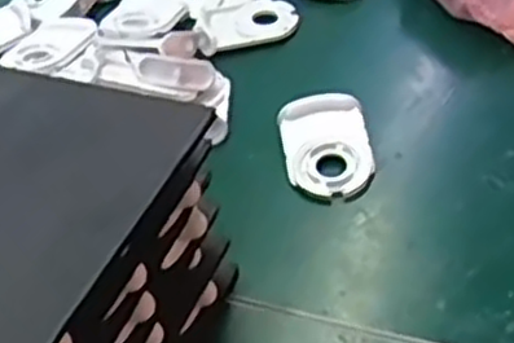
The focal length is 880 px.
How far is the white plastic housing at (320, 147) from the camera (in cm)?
61.5
